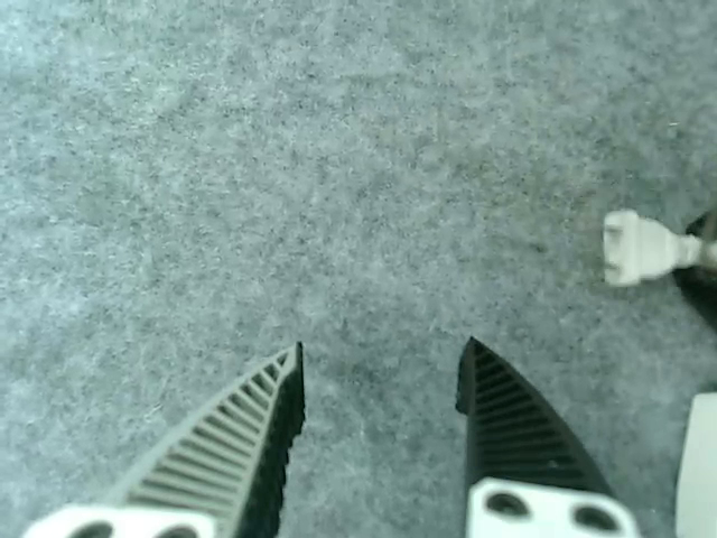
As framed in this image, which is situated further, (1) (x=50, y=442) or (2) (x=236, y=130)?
(2) (x=236, y=130)

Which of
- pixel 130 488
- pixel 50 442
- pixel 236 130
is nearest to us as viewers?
pixel 130 488

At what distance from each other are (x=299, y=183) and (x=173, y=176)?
1.69 inches

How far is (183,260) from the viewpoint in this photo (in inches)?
6.62

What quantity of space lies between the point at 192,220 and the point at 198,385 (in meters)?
0.054

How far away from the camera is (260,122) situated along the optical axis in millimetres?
180

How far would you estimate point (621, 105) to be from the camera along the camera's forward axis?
194mm

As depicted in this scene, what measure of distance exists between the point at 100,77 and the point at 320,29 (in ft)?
0.265

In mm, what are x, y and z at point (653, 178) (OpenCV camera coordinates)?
(110, -33, 189)

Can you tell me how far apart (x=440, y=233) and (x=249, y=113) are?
80mm

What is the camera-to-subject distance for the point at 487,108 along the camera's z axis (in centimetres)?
18.9

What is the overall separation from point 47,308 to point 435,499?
0.447 feet

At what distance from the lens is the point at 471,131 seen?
18.6 centimetres

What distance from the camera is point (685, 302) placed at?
0.590ft

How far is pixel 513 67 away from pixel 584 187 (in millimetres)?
53

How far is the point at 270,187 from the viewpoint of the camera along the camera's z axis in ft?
0.575

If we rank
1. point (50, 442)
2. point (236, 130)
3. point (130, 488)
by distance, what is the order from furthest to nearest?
point (236, 130), point (50, 442), point (130, 488)

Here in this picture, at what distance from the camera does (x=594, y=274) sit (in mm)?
179

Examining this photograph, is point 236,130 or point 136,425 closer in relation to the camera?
point 136,425

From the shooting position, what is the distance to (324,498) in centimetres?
15.6

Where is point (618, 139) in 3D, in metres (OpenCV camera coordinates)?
(0.098, -0.048, 0.191)

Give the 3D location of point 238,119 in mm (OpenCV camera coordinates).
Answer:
(-42, -52, 180)

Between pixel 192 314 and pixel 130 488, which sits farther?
pixel 192 314
